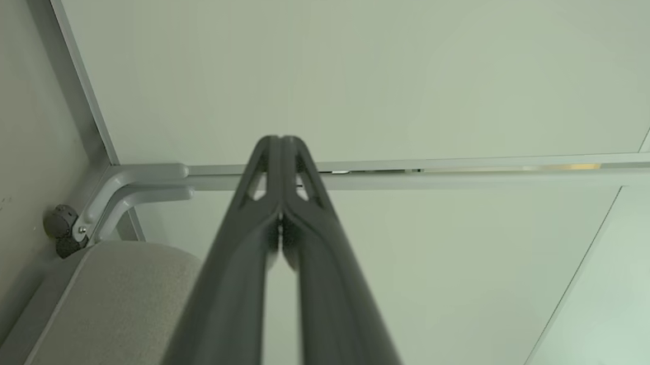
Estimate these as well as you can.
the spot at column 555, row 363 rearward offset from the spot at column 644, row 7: 804 millimeters.
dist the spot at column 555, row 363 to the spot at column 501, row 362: 181 millimeters.
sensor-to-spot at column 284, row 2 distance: 666 millimeters.
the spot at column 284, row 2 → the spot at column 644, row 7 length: 613 millimeters.
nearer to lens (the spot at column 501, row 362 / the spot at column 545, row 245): The spot at column 545, row 245.
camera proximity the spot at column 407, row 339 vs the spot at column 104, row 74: The spot at column 104, row 74.
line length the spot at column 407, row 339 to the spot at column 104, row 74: 1175 millimeters.
